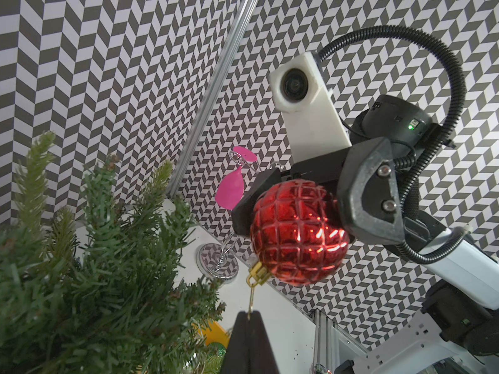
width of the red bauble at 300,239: 4.9 cm
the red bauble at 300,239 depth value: 10.8 cm
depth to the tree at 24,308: 9.7 cm
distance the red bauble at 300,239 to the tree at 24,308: 13.5 cm
